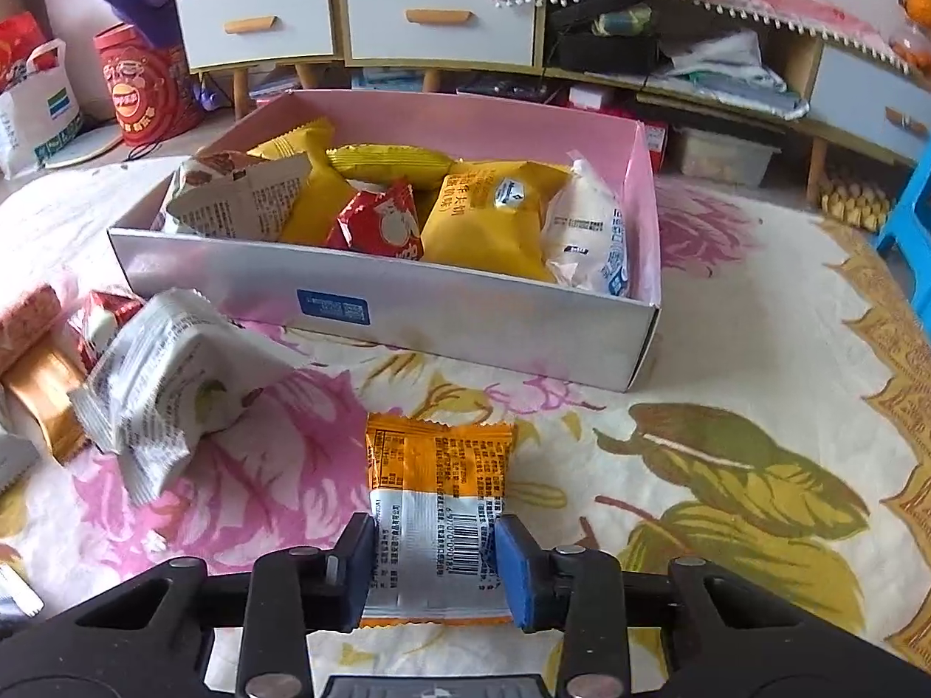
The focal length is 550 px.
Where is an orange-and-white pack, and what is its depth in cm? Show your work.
Pixel: (437, 479)
Opposite edges: (434, 619), (440, 424)
Span in the image = √((440 − 434)² + (619 − 424)²) = 195 px
Physical span ≈ 5.3 cm
Distance from the camera = focal length × physical span / span in the image = 550 × 5.3 / 195 = 14.9 cm
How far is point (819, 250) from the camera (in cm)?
29.4
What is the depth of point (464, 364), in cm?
22.5
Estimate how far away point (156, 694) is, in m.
0.050
